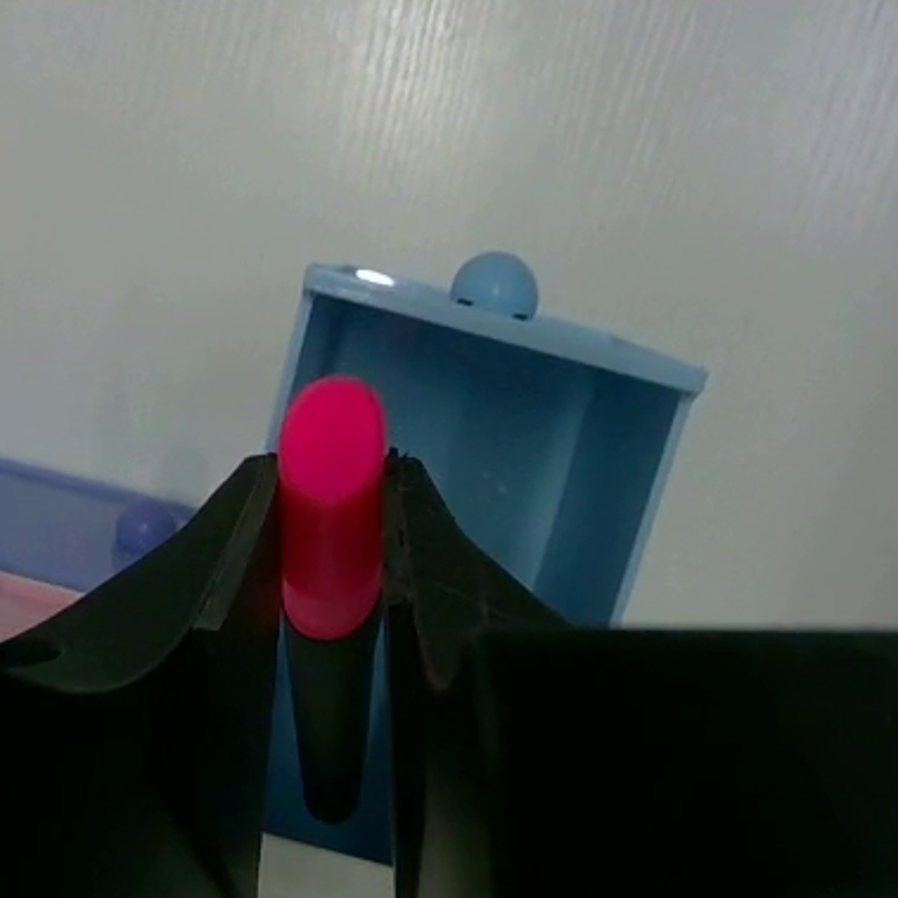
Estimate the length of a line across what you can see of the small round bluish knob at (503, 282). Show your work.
Physical span: about 1.7 cm
Edges: (458, 271), (536, 291)
Span in pixels = sqrt((536 - 458)^2 + (291 - 271)^2) = 81 px
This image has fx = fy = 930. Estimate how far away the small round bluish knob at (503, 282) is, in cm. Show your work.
Depth = focal length * physical span / span in pixels = 930 * 1.7 / 81 = 19.5 cm
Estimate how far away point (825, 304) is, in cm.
31.1
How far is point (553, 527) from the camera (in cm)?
23.3
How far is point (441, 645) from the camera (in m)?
0.075
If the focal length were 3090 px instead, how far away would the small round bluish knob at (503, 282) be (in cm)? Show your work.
Depth = focal length * physical span / span in pixels = 3090 * 1.7 / 81 = 64.9 cm
